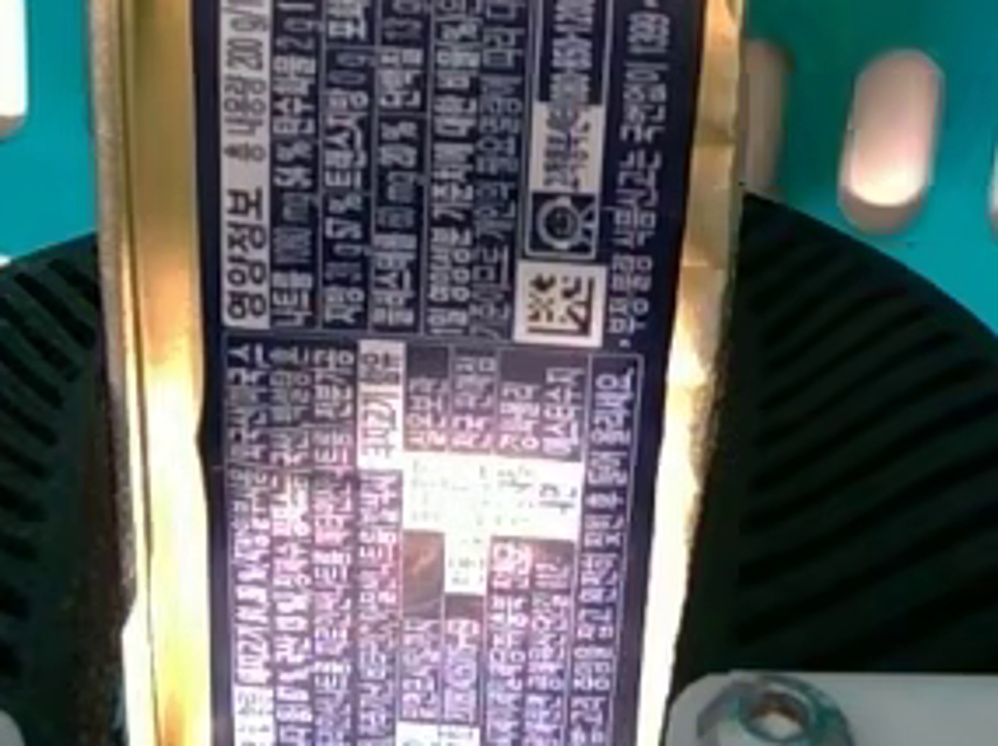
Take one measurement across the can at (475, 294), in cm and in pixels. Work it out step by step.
Physical size ≈ 5.1 cm
Opposite edges: (103, 294), (726, 294)
Apparent size = 726 − 103 = 623 px
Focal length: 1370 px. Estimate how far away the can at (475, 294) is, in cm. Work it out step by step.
Depth = focal length × physical size ÷ apparent size = 1370 × 5.1 ÷ 623 = 11.2 cm
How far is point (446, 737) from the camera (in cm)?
12.6
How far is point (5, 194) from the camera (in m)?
0.175
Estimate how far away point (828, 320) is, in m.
0.113
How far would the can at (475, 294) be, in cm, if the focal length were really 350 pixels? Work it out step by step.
Depth = focal length × physical size ÷ apparent size = 350 × 5.1 ÷ 623 = 2.9 cm
